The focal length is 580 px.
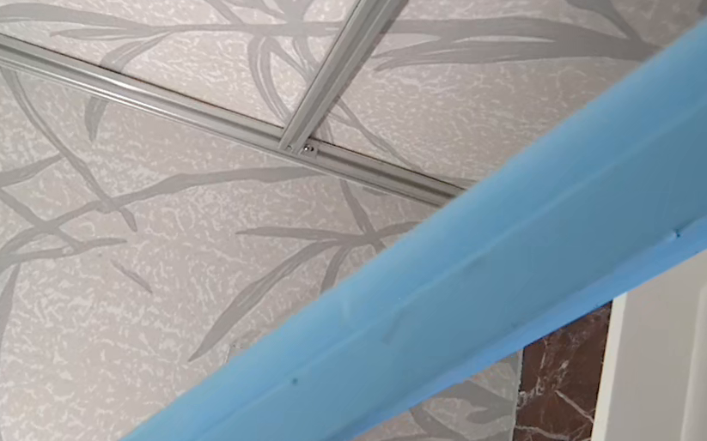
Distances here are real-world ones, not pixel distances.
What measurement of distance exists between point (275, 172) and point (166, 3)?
12.45 inches

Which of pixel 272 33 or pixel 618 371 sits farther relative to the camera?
pixel 272 33

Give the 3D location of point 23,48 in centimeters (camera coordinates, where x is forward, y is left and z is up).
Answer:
(78.2, 49.2, 24.1)

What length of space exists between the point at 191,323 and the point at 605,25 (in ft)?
1.963

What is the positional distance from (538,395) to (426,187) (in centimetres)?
32.0

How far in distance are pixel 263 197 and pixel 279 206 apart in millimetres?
28

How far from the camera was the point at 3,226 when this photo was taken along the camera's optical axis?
749mm

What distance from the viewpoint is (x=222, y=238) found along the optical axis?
85.5 centimetres

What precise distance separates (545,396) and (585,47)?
41.3 cm

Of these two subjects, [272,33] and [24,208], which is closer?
[272,33]

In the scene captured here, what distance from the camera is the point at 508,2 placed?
0.583m

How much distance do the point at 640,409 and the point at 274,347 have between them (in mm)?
397

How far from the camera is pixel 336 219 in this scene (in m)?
0.922

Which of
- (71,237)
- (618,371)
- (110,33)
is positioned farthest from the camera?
(71,237)

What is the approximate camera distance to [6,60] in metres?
0.788

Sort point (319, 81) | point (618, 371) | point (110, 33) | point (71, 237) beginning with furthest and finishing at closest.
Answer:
point (71, 237)
point (110, 33)
point (319, 81)
point (618, 371)

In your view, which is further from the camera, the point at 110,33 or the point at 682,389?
the point at 110,33

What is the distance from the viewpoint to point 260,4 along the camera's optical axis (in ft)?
2.091

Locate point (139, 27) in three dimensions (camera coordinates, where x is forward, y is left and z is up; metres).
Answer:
(0.706, 0.278, 0.233)

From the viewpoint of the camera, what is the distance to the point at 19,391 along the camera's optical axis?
71.4 cm

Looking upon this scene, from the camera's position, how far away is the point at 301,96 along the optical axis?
0.795 meters

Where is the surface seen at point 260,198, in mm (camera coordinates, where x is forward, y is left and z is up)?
(887, 150, 31)

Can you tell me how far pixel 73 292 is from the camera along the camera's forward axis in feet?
2.509
